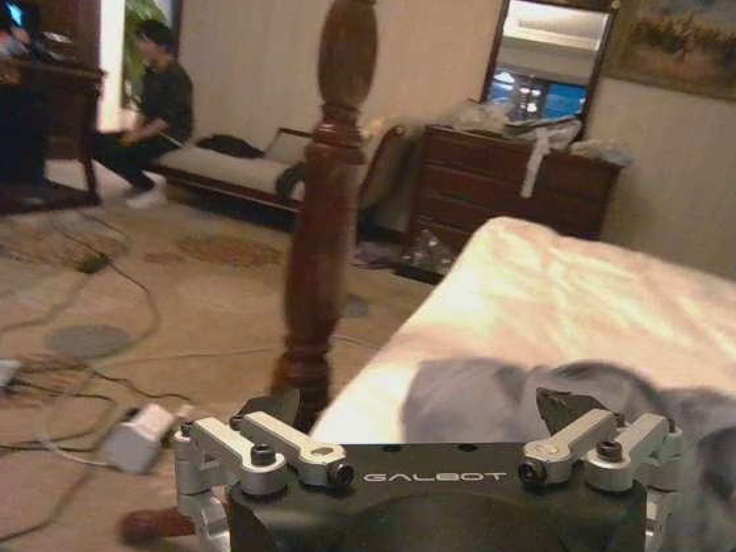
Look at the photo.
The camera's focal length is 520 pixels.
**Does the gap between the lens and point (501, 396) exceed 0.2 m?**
yes

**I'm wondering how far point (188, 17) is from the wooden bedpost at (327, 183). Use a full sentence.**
The real-world distance between the wooden bedpost at (327, 183) and point (188, 17) is approximately 4.08 m.

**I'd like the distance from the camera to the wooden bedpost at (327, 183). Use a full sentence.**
From the lens, the wooden bedpost at (327, 183) is about 0.73 m away.

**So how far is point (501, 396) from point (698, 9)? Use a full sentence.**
The straight-line distance between point (501, 396) and point (698, 9) is 3.72 m.

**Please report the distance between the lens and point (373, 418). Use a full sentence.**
Measured from the camera, point (373, 418) is 0.51 m away.

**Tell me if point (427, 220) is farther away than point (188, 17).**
no

